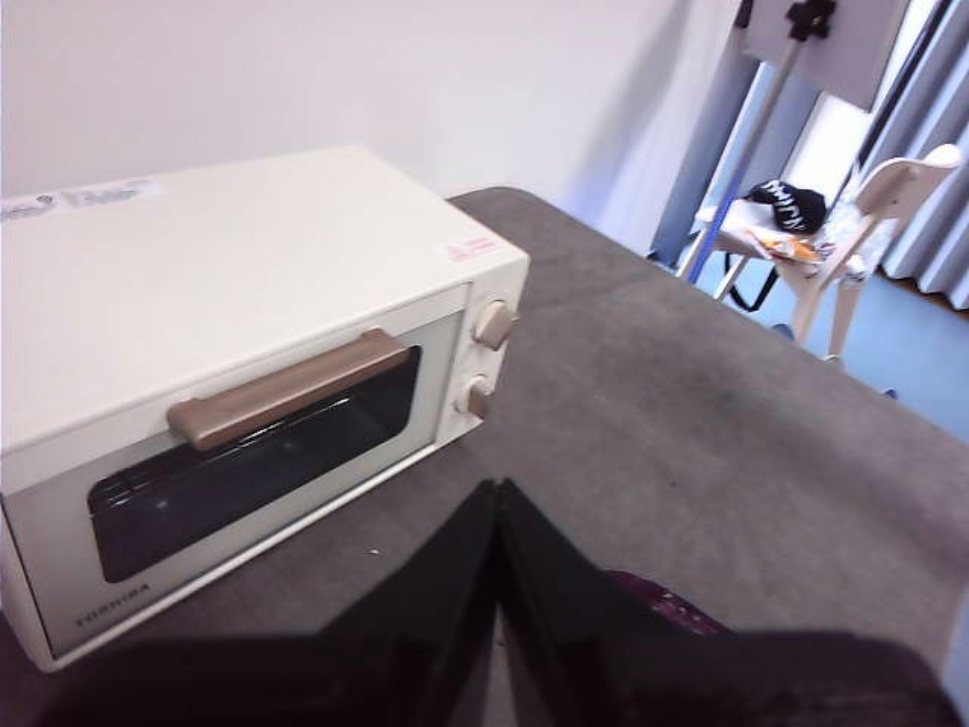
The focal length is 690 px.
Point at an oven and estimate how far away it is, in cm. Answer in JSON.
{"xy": [244, 303], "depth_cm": 39.3}
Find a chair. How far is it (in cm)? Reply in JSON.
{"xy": [903, 184], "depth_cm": 160.3}
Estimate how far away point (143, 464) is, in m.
0.351
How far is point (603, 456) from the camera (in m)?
0.662
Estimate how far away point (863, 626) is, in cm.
56.8
